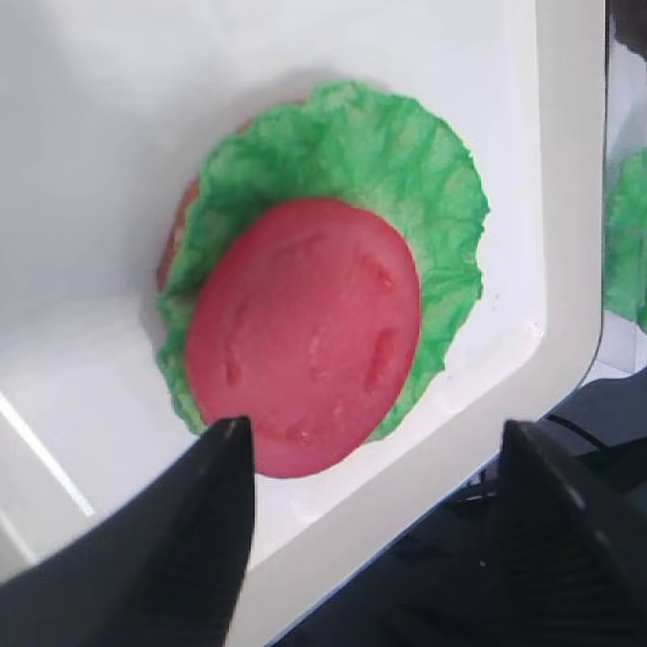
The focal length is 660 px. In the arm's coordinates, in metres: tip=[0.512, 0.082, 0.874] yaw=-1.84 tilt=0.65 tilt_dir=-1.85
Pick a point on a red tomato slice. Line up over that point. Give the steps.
Red tomato slice: at (305, 330)
Where the gripper would land: (235, 340)
Offset right in the picture ≈ 0.017 m
Offset up in the picture ≈ -0.001 m
Picture right, in the arm's axes = (cos(yaw), sin(yaw)) = (cos(-1.84), sin(-1.84)) = (-0.266, -0.964)
Picture up, in the arm's axes = (-sin(yaw), cos(yaw)) = (0.964, -0.266)
Move = offset right · picture right + offset up · picture up = 0.017 · (-0.266, -0.964) + (-0.001) · (0.964, -0.266) = (-0.005, -0.016) m
Target = tip + move = (0.512, 0.082) + (-0.005, -0.016) = (0.507, 0.066) m
Length of the move = √((-0.005)² + (-0.016)²) = 0.017 m
Lined up before the move (within 0.02 m)? 0.017 < 0.02, so yes
